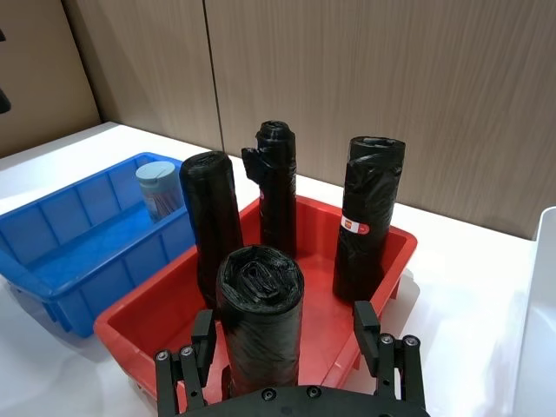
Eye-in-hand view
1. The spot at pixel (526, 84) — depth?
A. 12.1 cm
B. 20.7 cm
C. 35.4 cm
C
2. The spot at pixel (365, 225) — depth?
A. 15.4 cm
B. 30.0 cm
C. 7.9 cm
B
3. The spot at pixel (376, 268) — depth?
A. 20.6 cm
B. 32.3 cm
B
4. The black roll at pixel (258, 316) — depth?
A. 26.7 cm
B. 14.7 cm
B
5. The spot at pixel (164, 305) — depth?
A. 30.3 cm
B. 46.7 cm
A
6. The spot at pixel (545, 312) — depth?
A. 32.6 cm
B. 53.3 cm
A
